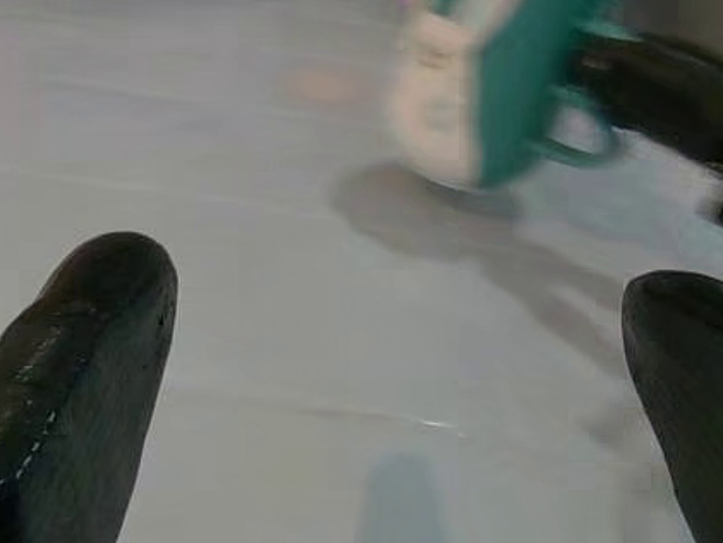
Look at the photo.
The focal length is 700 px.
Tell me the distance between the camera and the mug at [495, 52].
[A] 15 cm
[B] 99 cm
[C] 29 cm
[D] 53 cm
[C] 29 cm
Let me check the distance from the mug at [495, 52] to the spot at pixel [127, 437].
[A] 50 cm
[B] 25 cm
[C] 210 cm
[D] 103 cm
[B] 25 cm
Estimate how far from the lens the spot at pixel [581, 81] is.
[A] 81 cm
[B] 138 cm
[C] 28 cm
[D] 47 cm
[C] 28 cm
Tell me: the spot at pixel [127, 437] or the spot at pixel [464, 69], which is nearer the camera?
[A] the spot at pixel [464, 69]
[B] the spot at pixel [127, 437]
[B] the spot at pixel [127, 437]
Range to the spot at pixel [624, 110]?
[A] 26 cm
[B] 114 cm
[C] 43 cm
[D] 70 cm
[A] 26 cm
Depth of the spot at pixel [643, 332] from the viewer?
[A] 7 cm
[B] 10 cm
[B] 10 cm
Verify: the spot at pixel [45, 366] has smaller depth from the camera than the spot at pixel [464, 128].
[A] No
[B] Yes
[B] Yes
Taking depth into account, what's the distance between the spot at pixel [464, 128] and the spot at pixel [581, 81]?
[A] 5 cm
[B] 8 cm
[A] 5 cm
